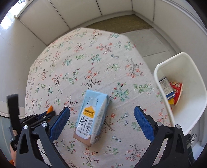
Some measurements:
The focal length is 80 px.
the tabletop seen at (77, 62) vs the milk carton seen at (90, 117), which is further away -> the tabletop
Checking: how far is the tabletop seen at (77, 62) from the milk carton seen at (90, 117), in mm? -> 185 millimetres
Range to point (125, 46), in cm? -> 22.0 centimetres
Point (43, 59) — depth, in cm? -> 32.3 centimetres
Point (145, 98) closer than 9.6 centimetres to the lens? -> no
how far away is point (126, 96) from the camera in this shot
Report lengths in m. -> 0.176 metres
